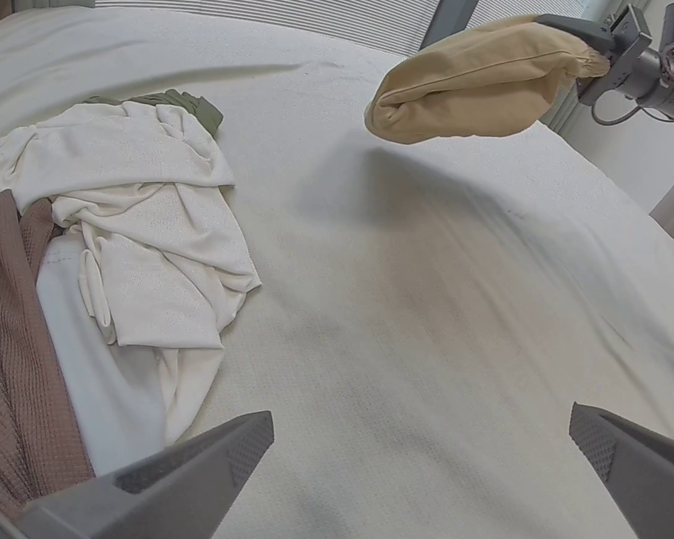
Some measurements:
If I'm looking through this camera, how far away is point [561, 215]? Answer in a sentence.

The estimated depth of point [561, 215] from the camera is 45.4 cm.

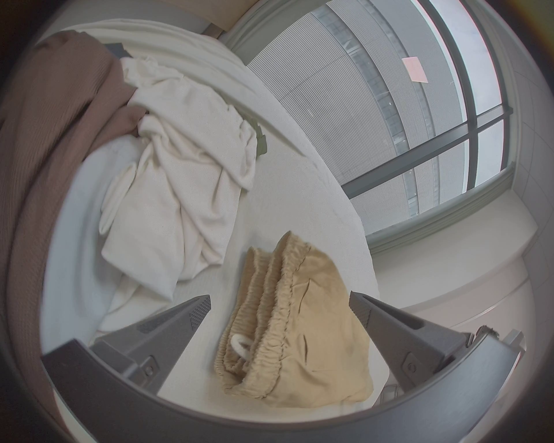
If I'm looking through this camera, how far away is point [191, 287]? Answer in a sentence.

The estimated depth of point [191, 287] from the camera is 11.2 cm.

